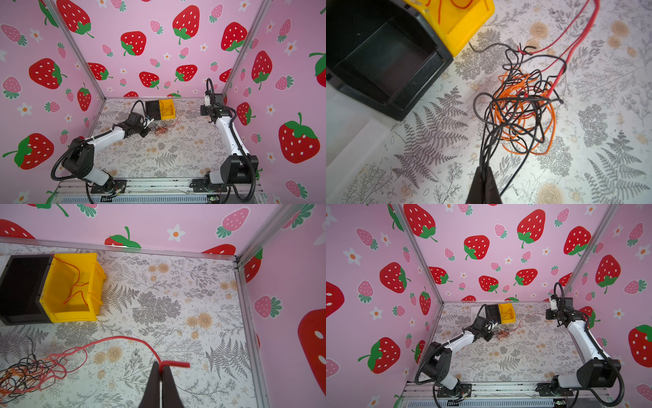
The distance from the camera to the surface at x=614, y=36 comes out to 24.3 cm.
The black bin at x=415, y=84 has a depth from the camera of 16.3 cm.
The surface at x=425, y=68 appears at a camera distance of 16.6 cm.
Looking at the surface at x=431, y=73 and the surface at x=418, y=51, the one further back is the surface at x=418, y=51.
